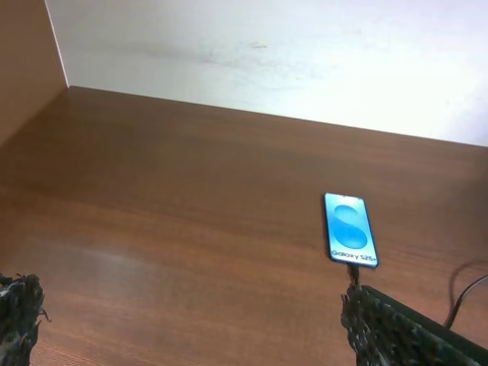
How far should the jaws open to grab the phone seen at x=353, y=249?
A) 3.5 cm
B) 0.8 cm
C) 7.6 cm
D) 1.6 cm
C)
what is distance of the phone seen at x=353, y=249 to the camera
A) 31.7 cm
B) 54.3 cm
B)
